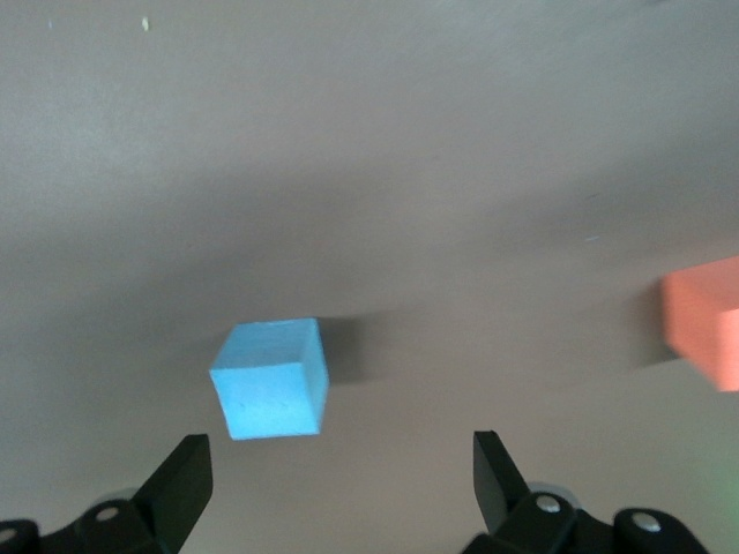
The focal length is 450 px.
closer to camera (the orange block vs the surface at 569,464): The orange block.
